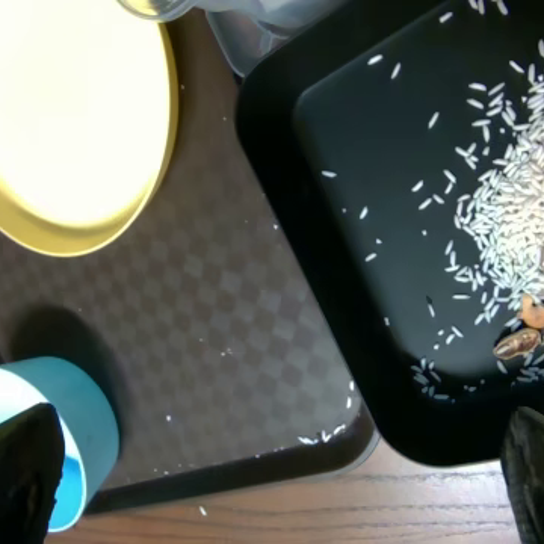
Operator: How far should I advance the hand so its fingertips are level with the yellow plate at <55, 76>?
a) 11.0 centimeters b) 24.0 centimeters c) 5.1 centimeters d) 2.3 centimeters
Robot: b)
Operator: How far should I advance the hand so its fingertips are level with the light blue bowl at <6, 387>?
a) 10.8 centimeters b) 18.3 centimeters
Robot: b)
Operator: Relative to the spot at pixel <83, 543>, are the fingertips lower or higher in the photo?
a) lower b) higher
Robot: b)
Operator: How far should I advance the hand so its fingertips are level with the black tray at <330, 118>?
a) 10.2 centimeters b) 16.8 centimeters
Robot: b)
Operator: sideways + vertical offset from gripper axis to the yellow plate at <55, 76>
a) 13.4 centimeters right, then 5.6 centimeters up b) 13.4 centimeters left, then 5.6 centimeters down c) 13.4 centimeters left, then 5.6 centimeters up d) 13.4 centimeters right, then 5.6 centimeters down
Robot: c)
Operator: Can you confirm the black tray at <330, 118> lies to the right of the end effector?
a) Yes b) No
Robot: a)
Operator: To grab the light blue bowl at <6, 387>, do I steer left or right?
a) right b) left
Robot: b)
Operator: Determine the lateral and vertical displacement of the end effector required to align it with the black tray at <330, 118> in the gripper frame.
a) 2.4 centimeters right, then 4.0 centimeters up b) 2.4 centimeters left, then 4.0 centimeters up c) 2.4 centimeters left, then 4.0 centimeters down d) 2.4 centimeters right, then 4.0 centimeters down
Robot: a)
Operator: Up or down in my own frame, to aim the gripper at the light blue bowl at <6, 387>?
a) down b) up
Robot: a)
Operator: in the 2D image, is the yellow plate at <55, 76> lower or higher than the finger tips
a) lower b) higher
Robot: b)
